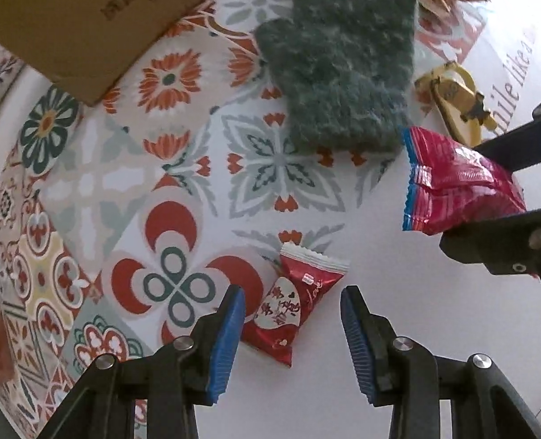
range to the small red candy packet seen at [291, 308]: 5 inches
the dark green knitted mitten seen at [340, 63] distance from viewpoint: 5 inches
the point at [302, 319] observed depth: 5 inches
